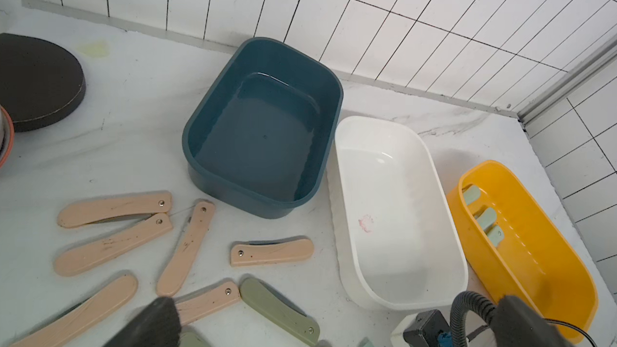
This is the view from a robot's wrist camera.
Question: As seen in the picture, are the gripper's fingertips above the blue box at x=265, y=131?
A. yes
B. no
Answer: B. no

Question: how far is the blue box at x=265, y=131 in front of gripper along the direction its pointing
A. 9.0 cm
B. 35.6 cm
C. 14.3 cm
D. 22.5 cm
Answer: B. 35.6 cm

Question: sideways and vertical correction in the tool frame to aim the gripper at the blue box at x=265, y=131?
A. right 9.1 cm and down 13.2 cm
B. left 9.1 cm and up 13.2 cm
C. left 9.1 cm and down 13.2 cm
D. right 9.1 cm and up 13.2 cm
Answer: C. left 9.1 cm and down 13.2 cm

